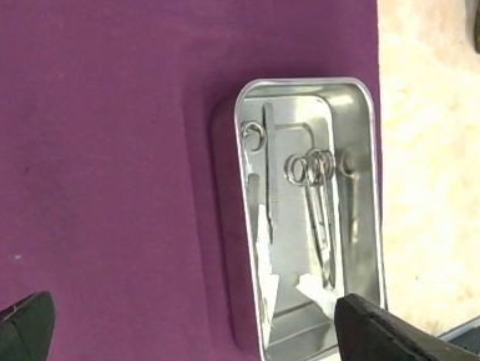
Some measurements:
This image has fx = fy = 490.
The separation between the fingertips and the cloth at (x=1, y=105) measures 23.1 centimetres.
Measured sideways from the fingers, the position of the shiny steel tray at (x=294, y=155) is 9.1 centimetres to the right.
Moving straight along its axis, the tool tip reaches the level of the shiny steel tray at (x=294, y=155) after 27.1 centimetres.
